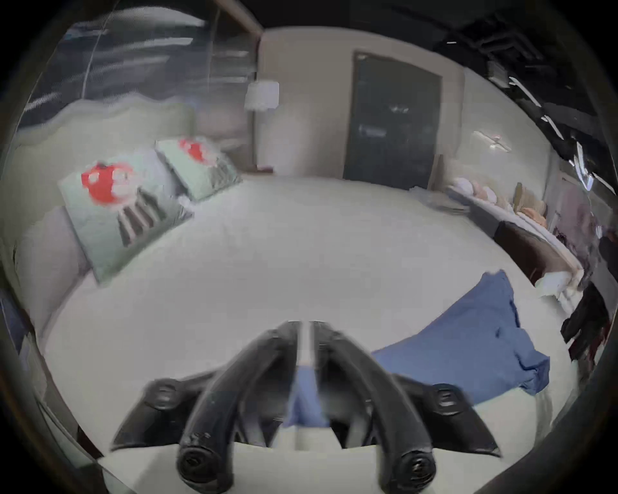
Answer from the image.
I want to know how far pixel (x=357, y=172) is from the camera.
2.57 metres
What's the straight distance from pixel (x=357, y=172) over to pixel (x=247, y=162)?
1.60 metres
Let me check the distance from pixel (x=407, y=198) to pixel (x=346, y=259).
0.74 metres
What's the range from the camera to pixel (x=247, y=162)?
2.21 metres
